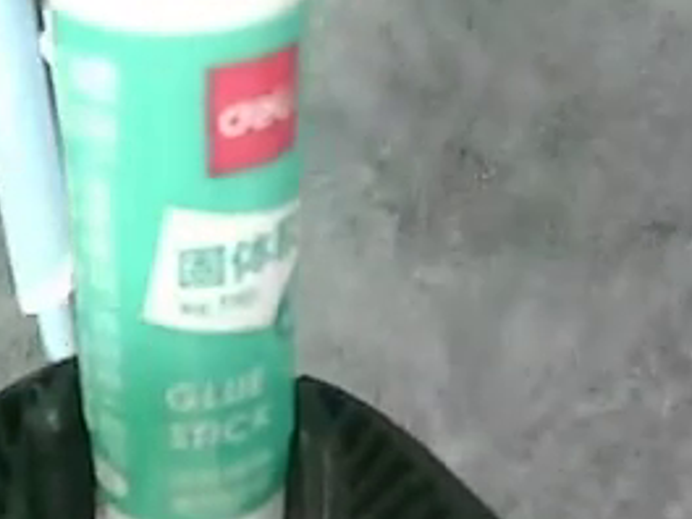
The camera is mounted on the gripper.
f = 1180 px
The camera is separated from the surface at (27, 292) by 19 centimeters.
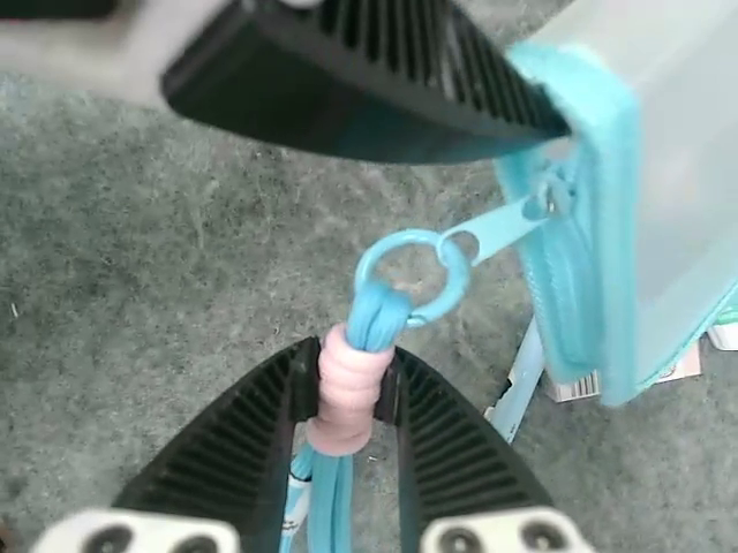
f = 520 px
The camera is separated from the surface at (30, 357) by 19 centimeters.
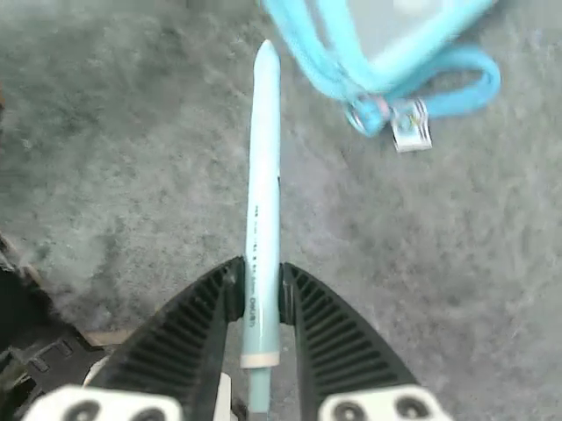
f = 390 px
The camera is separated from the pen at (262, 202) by 14 centimeters.
